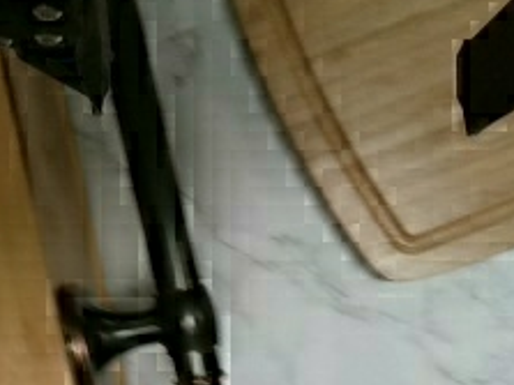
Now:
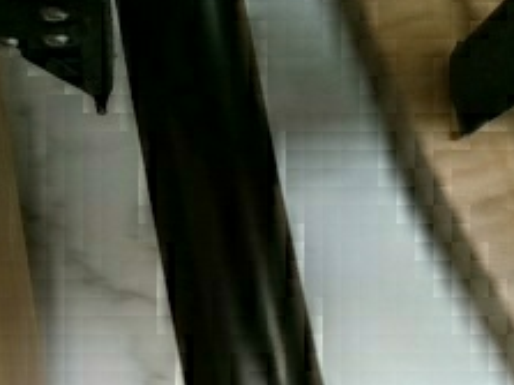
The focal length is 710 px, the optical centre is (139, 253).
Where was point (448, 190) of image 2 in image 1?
[287, 119]
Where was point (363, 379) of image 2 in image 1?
[253, 211]
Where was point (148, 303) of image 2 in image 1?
hidden
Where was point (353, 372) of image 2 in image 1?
[248, 208]
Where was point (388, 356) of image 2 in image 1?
[264, 199]
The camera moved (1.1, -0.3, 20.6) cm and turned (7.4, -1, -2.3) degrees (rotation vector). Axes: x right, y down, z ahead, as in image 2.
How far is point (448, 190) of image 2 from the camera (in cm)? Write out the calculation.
In image 1: (287, 119)
Lens distortion: small
With the camera's turn undone = (287, 119) rotated by (-7.4, 1, 2.3) degrees = (301, 218)
Parallax in x = 301 - 448 = -147 px
Pixels from centre = 301 - 139 = 162 px
Depth = (focal length · move right - pixels from centre · move ahead) / parallax = (710 · 1.1 - 162 · 20.6) / (-147) = (781 - 3337.2) / (-147) = -2556.2 / (-147) = 17.4 cm
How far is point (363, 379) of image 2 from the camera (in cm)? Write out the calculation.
In image 1: (253, 211)
Lens distortion: small
With the camera's turn undone = (253, 211) rotated by (-7.4, 1, 2.3) degrees = (266, 308)
Parallax in x = 266 - 363 = -97 px
Pixels from centre = 266 - 139 = 127 px
Depth = (focal length · move right - pixels from centre · move ahead) / parallax = (710 · 1.1 - 127 · 20.6) / (-97) = (781 - 2616.2) / (-97) = -1835.2 / (-97) = 18.9 cm
